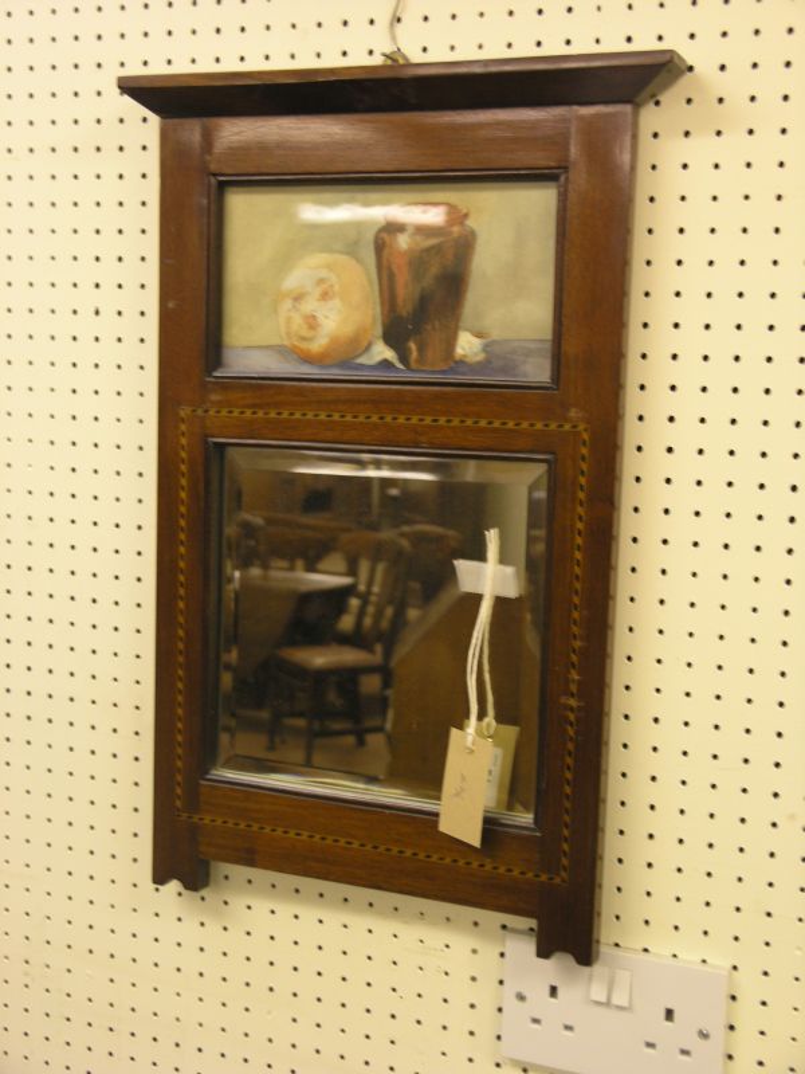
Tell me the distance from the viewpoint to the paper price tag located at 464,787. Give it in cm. 119 cm
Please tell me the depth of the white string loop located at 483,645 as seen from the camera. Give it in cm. 120 cm
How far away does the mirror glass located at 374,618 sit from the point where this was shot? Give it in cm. 122 cm
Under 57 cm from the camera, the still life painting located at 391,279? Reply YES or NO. NO
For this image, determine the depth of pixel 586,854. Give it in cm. 118 cm
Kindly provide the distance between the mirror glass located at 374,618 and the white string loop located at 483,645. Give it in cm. 8 cm
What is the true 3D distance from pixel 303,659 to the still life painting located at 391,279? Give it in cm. 28 cm
